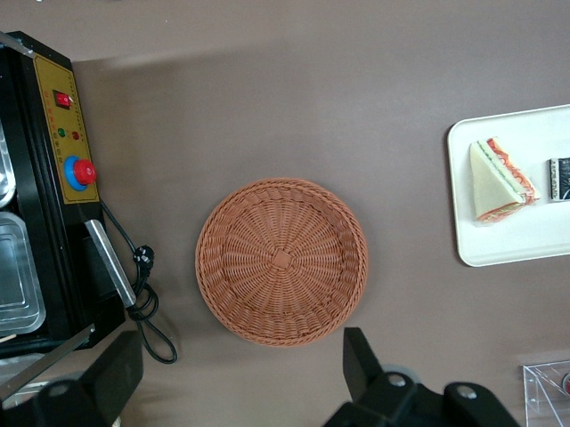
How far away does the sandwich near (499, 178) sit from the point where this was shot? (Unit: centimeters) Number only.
54.4
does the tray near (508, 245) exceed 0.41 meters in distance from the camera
Yes
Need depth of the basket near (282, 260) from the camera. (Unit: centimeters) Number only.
62.7
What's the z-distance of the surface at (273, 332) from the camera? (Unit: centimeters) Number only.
61.7
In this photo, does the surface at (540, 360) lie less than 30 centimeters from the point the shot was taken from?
No
